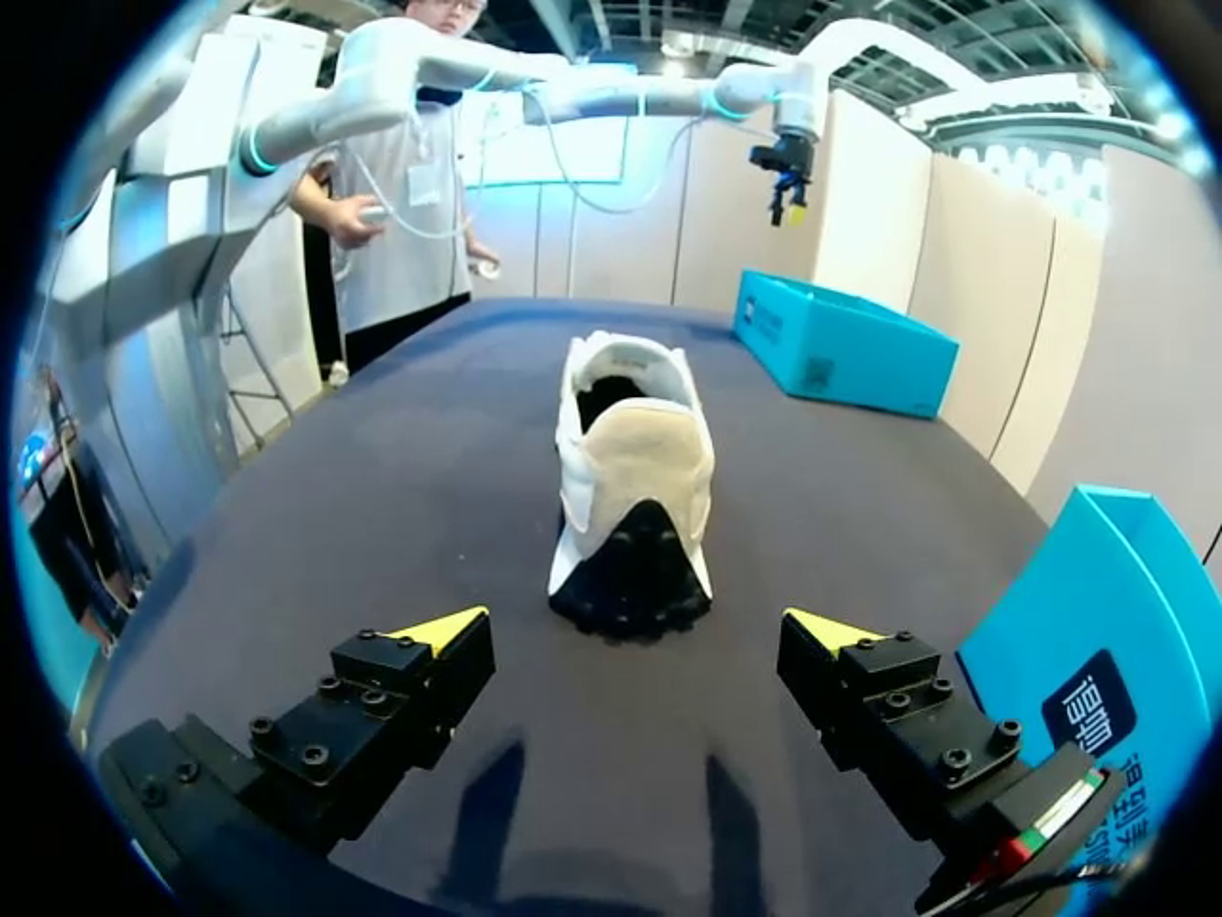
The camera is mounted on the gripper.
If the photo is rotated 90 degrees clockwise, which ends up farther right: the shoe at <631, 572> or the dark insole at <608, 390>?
the dark insole

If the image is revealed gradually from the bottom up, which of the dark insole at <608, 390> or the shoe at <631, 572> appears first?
the shoe

